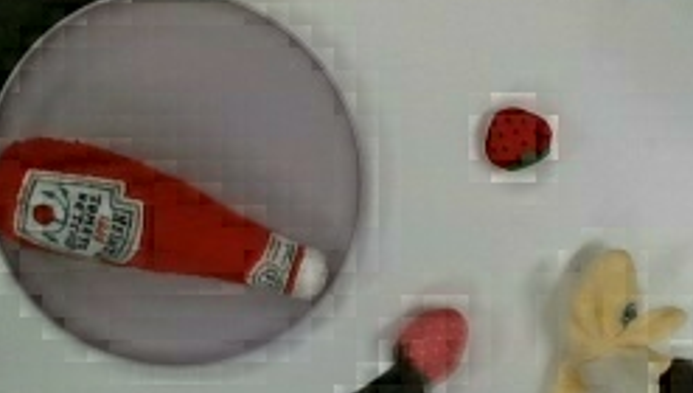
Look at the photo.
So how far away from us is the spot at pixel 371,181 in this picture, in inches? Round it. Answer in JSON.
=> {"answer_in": 24}
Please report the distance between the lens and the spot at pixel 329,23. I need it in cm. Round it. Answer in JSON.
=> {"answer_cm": 61}
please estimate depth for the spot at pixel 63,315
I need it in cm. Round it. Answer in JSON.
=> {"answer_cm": 58}
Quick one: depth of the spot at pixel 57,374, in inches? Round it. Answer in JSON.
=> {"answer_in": 23}
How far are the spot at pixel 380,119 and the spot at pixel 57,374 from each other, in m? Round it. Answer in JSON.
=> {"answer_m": 0.28}
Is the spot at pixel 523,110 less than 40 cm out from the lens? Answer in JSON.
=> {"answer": false}
